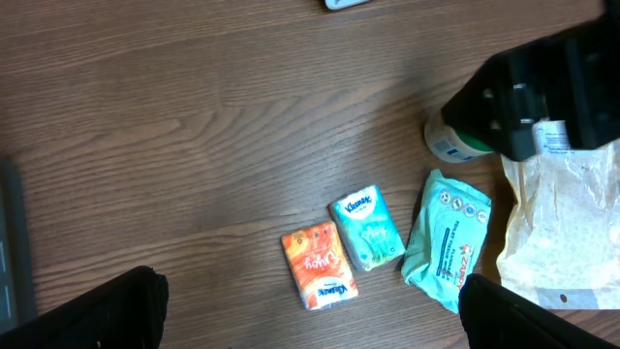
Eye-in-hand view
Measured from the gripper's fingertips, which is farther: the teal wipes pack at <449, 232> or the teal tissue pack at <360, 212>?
The teal wipes pack
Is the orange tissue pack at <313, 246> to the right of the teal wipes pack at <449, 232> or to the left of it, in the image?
Left
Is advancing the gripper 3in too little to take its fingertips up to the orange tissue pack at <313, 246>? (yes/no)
Yes
